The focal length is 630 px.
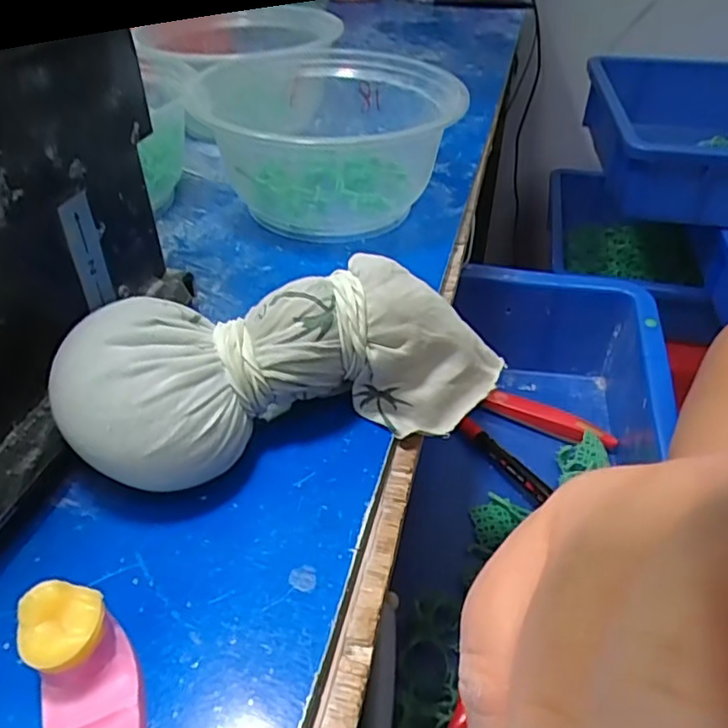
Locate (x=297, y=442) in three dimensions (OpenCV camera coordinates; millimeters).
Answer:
(-23, 27, 213)

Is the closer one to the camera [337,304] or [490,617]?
[490,617]

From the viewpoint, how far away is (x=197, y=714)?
149 mm

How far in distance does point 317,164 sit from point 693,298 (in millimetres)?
474

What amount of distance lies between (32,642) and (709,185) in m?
0.59

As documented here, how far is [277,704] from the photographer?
150 mm

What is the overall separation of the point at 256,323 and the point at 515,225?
3.134 feet

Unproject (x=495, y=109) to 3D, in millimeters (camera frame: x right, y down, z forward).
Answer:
(100, -193, 475)

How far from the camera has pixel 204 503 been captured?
19.4 centimetres

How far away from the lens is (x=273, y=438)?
21.4cm

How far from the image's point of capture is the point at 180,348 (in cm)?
18.6

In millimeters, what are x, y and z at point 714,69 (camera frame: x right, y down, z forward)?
(409, -344, 730)

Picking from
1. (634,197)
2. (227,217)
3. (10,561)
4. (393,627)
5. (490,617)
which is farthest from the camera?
(634,197)

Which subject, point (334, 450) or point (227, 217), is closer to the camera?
point (334, 450)

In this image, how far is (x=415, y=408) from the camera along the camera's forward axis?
0.22 metres

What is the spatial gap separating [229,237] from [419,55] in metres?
0.37

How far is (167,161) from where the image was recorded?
332 mm

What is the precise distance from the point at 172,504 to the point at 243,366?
48 mm

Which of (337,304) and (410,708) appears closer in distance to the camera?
(337,304)

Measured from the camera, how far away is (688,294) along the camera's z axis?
0.64 meters

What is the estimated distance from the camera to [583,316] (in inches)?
15.75

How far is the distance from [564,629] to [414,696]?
0.704ft

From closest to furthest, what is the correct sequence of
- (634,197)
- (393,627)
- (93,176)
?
(93,176), (393,627), (634,197)
